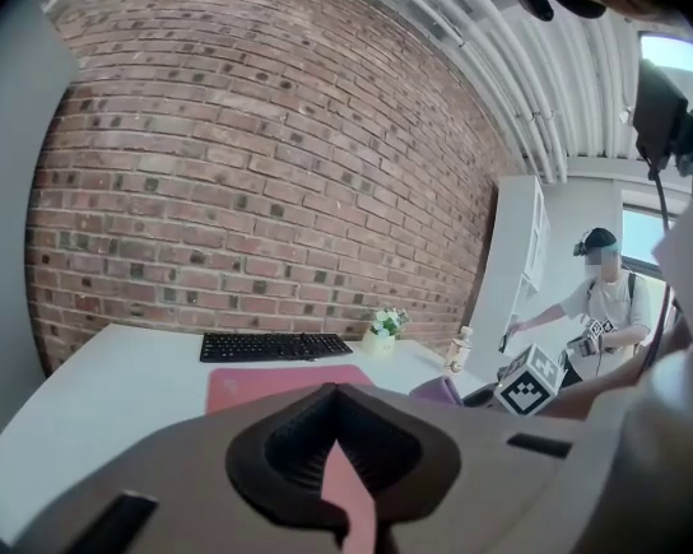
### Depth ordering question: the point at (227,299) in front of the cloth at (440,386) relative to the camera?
no

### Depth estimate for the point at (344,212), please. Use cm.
Approximately 64.7 cm.

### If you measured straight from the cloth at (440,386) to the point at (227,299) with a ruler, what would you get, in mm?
About 580 mm apart.

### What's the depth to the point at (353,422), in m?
Approximately 0.082 m.

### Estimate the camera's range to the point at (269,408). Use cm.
I'd estimate 7.1 cm.

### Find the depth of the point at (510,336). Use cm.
Roughly 98.4 cm from the viewpoint.

